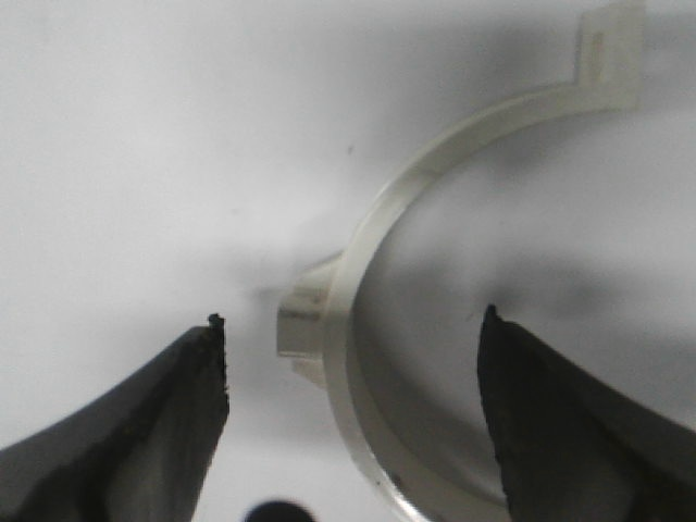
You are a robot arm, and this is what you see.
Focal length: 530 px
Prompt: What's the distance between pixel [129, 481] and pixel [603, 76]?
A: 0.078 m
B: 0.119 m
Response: B: 0.119 m

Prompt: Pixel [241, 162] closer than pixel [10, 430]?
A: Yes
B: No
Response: A: Yes

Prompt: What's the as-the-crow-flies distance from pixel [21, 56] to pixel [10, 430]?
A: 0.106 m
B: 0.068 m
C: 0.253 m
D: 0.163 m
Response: A: 0.106 m

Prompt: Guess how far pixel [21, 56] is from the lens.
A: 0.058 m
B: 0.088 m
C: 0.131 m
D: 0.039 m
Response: C: 0.131 m

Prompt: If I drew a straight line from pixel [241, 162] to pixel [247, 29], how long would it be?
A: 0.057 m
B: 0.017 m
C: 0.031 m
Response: C: 0.031 m

